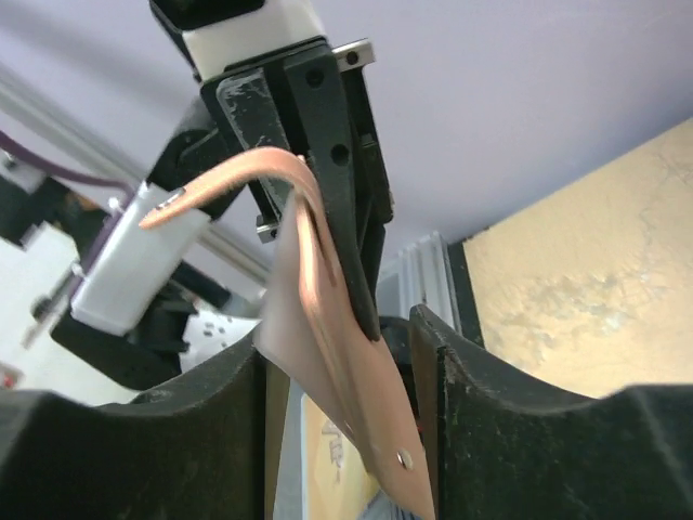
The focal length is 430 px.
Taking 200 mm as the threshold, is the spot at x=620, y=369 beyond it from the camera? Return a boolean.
True
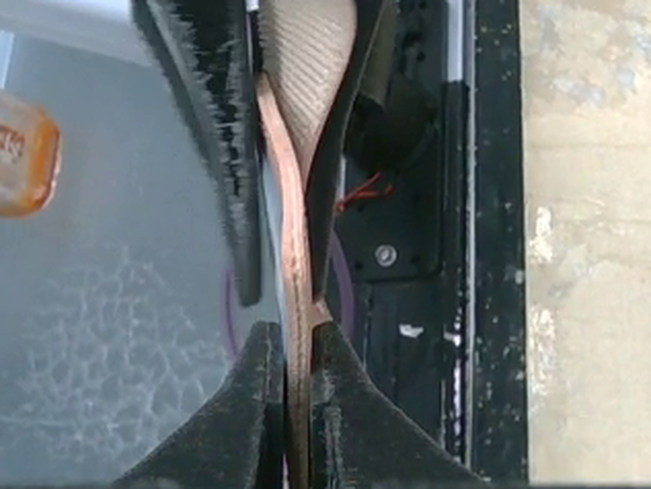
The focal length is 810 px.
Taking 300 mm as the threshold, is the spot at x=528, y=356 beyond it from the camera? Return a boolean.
True
